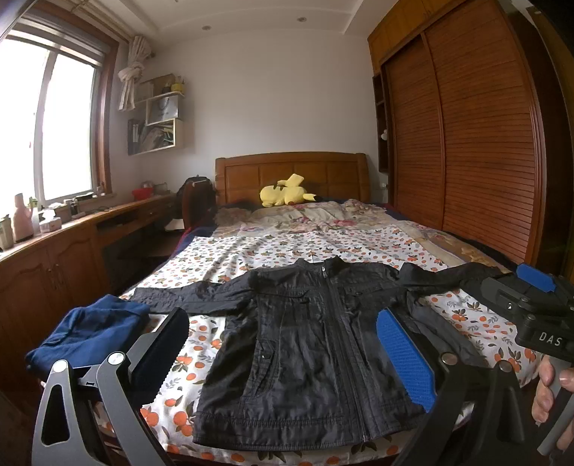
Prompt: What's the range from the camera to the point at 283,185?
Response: 2.049 m

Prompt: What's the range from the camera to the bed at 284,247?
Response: 1.123 m

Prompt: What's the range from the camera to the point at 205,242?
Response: 1.278 m

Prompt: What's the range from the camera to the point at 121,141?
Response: 1.684 m

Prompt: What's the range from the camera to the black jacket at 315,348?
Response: 0.428 m

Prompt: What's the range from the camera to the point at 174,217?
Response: 1.957 m

